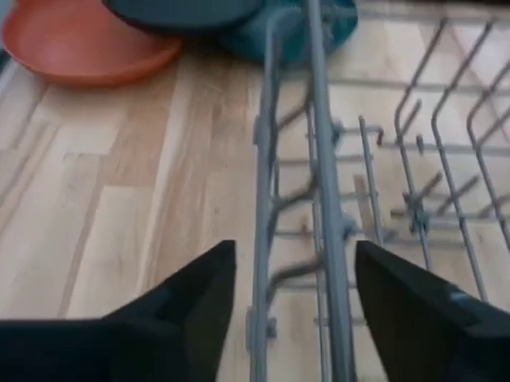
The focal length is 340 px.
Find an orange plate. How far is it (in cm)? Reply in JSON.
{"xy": [69, 41], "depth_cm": 38.1}
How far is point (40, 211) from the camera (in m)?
0.278
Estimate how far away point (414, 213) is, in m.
0.297
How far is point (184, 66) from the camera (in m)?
0.386
